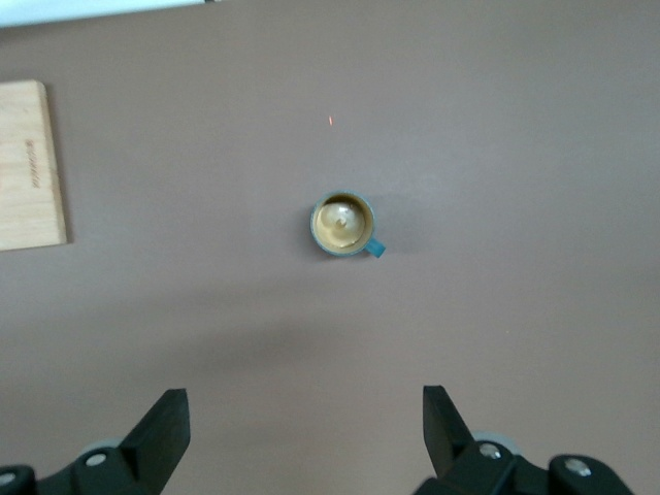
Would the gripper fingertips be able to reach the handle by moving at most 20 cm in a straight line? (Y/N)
N
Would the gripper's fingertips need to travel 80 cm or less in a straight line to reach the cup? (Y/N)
Y
